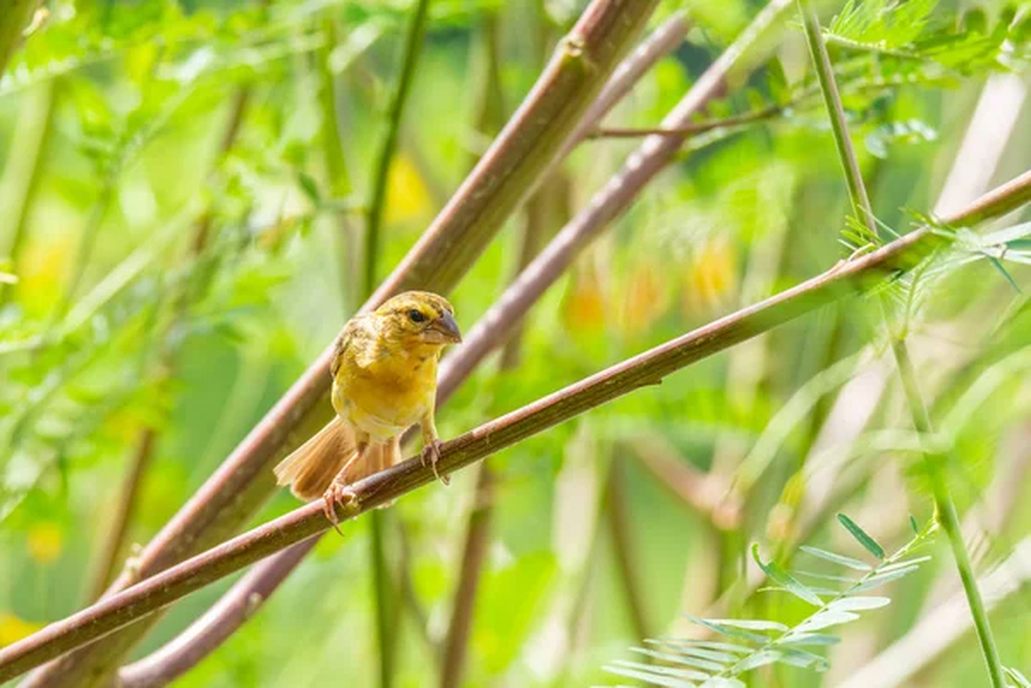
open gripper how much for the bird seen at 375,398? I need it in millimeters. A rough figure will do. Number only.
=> 60
